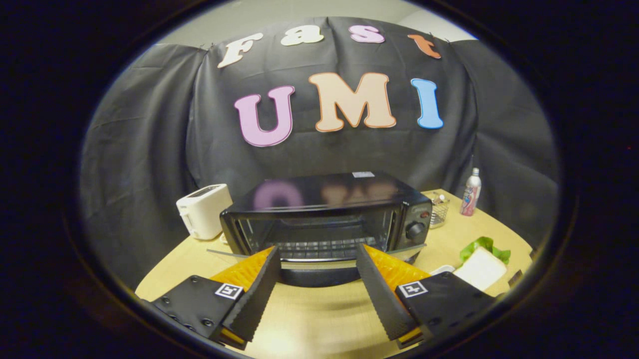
(1) Point to a round wooden table, then give the depth in metres. Not visible? Then just say "none".
Solution: column 325, row 308, 0.202 metres
(2) Is the surface at column 333, row 137 further away from the camera than the surface at column 210, row 255?
Solution: yes
(3) Please compute the straight-line distance between the surface at column 205, row 165 and the surface at column 323, row 146. I need it in metres. Number only.
Solution: 0.625
